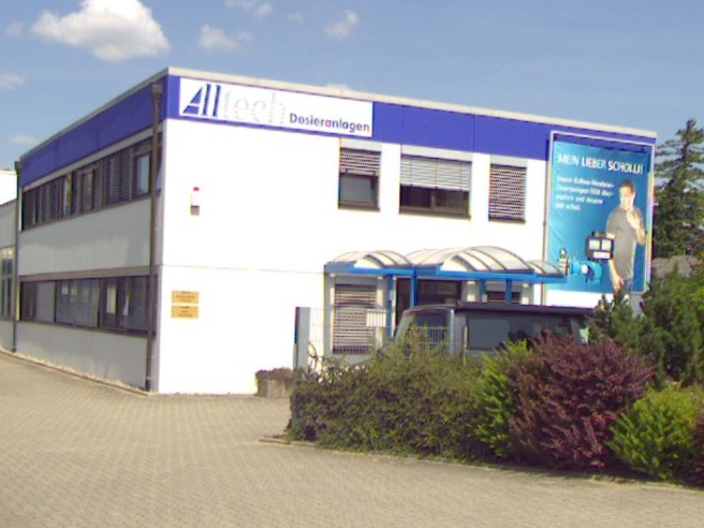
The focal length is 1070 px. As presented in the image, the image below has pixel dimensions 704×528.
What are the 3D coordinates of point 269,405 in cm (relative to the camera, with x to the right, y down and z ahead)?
(-155, 252, 1966)

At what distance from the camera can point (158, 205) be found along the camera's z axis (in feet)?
71.6

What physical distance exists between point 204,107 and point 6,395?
6.87 meters

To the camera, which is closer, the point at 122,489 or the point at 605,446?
the point at 122,489

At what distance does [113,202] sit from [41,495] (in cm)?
1643

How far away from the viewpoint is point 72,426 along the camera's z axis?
1479 cm

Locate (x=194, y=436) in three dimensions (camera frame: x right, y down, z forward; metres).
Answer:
(-2.08, 2.19, 13.80)

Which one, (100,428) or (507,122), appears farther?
(507,122)

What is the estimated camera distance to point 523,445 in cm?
1141

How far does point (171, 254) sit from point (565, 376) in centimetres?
1205

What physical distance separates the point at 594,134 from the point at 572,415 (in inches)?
665

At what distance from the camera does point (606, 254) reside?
88.3ft

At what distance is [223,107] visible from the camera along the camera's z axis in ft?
72.7

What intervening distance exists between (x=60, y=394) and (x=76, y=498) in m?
12.3

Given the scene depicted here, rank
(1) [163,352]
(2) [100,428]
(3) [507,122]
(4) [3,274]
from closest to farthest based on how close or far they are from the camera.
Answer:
(2) [100,428] < (1) [163,352] < (3) [507,122] < (4) [3,274]

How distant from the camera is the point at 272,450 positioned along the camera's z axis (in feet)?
40.9

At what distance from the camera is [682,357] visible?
15588 mm

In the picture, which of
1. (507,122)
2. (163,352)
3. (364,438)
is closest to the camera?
(364,438)

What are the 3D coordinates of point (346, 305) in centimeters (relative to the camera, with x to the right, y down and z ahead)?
(-16, 89, 2348)

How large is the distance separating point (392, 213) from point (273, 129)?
10.9ft

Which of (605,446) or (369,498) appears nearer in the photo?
(369,498)

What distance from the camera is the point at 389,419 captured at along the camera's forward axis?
1289 cm

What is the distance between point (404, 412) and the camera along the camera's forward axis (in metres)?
12.4
